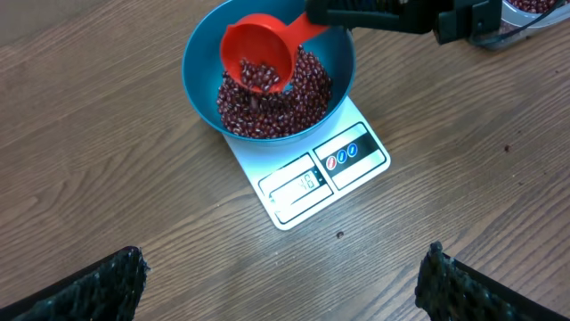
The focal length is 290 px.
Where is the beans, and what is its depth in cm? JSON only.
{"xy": [298, 106], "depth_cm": 31.5}
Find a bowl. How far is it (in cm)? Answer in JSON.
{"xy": [200, 54], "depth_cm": 30.1}
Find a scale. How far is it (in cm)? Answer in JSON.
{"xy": [256, 167], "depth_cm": 33.0}
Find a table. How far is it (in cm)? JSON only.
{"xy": [106, 178], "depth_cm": 35.9}
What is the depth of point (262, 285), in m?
0.313
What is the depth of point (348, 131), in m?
0.336
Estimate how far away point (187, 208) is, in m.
0.343
